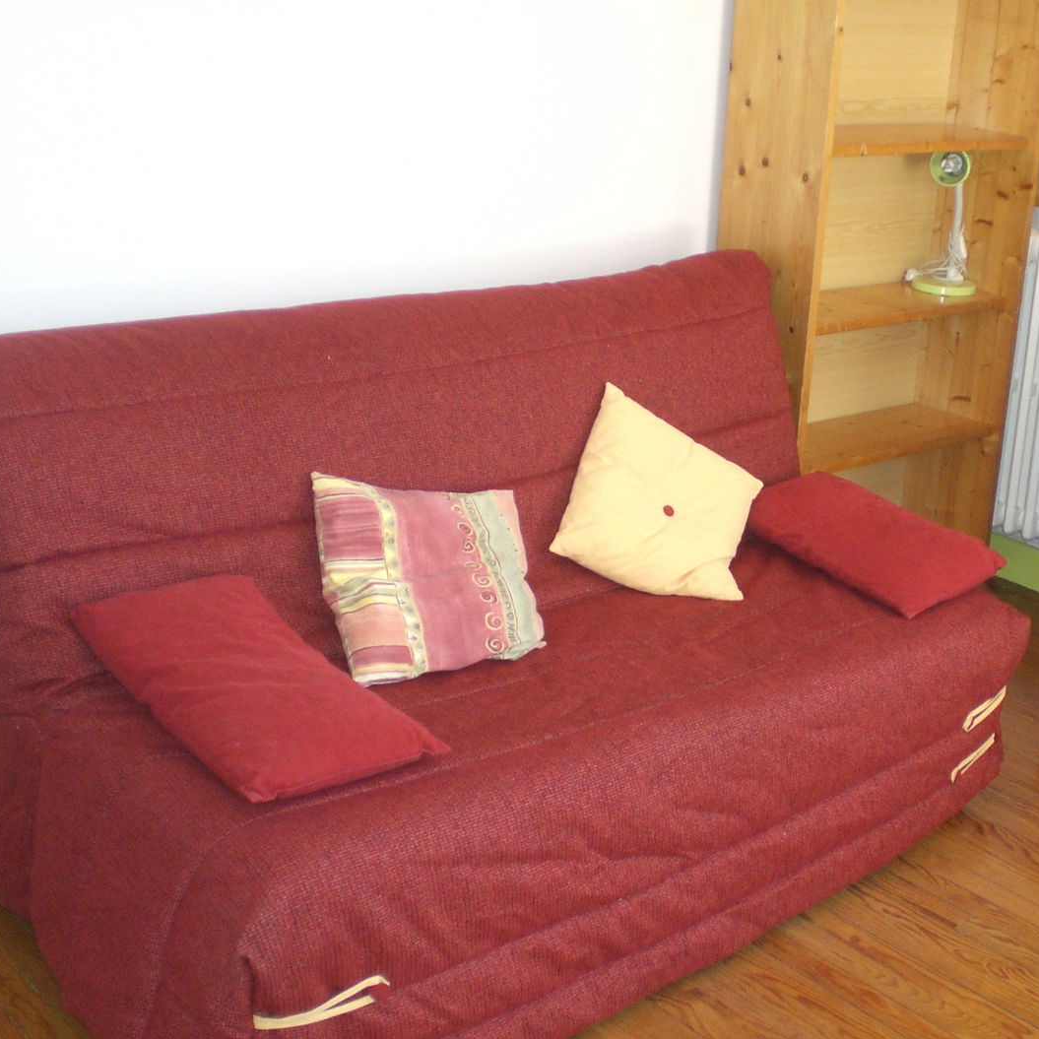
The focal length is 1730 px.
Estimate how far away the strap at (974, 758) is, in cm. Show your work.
Edge pixels: (950, 779), (995, 736)
Physical size ≈ 13.0 cm
Apparent size = √((995 − 950)² + (779 − 736)²) = 62 px
Depth = focal length × physical size / apparent size = 1730 × 13.0 / 62 = 362.7 cm
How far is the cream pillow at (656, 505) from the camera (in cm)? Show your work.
Edge pixels: (555, 534), (743, 598)
Physical size ≈ 40.1 cm
Apparent size = √((743 − 555)² + (598 − 534)²) = 199 px
Depth = focal length × physical size / apparent size = 1730 × 40.1 / 199 = 348.6 cm
